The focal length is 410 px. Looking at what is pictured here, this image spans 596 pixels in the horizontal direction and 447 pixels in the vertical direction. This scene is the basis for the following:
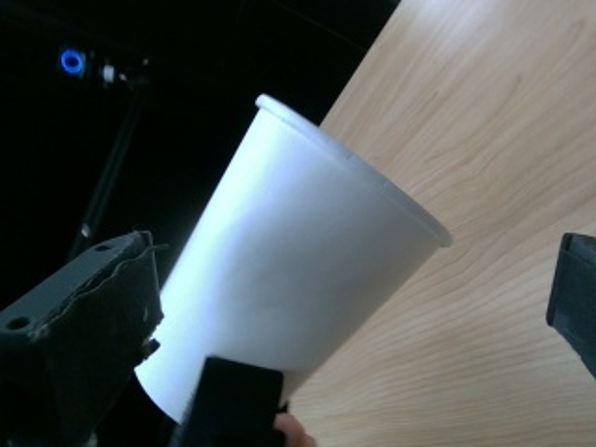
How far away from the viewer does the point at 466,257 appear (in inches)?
10.01

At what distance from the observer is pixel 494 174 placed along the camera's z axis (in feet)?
0.817

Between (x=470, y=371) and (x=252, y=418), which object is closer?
(x=252, y=418)

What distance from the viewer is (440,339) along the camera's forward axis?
10.19 inches

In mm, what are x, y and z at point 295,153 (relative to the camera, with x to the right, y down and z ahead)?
(-1, -17, 102)

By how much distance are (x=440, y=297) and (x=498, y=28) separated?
0.196 m

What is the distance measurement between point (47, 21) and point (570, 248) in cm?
144.9

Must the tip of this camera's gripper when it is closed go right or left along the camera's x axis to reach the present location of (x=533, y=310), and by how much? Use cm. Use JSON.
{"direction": "right", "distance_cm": 10.5}

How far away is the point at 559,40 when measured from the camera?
0.225m

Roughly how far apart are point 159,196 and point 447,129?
1.139m

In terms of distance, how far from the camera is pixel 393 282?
0.381 feet

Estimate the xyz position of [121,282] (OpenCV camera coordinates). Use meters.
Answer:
(-0.032, 0.011, 0.076)

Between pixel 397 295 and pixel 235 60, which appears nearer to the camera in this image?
pixel 397 295

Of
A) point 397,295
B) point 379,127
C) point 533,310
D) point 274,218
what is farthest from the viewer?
point 379,127

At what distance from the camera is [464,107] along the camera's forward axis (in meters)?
0.298

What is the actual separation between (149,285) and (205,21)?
138.9cm

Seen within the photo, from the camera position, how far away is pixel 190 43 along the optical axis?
135.3 cm

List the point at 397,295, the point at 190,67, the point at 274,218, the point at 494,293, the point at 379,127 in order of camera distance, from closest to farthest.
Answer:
1. the point at 274,218
2. the point at 494,293
3. the point at 397,295
4. the point at 379,127
5. the point at 190,67

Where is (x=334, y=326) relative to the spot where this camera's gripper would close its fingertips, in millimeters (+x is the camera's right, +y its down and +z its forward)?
(-4, 23, 4)

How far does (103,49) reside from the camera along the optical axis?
4.012ft

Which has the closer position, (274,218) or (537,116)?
(274,218)

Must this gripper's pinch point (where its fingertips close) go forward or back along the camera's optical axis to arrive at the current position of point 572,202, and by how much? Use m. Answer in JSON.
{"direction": "forward", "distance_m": 0.080}

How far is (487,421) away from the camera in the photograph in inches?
8.17

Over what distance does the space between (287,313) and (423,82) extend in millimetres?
322

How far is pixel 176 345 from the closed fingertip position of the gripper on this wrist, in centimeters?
5.8

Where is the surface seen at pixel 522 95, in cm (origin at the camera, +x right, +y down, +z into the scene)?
(13.9, -7.9, 24.3)

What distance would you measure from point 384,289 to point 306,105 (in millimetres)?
1464
